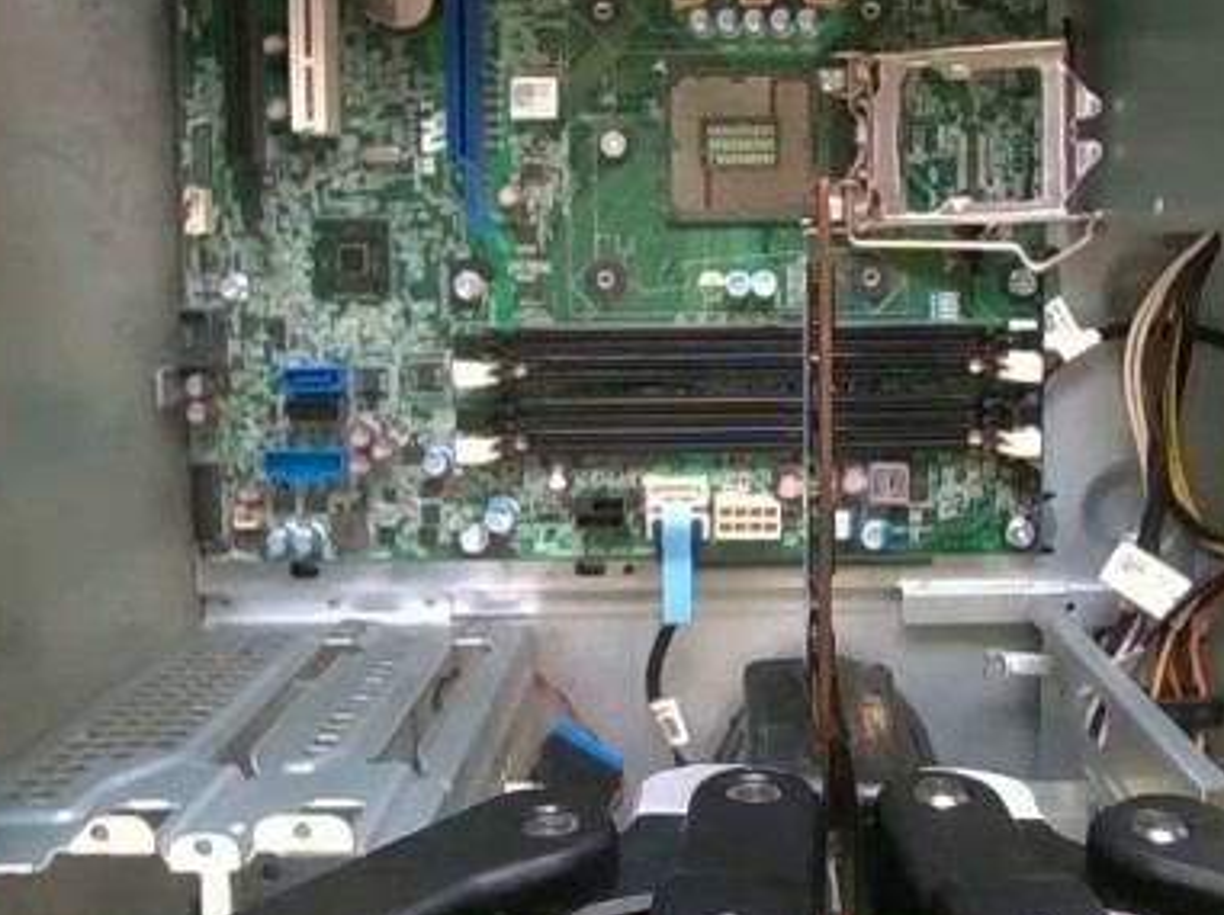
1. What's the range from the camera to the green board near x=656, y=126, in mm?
357 mm
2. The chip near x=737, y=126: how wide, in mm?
39 mm
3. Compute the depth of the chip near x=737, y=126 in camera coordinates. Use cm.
35.6 cm
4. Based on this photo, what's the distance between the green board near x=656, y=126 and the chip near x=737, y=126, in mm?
23 mm
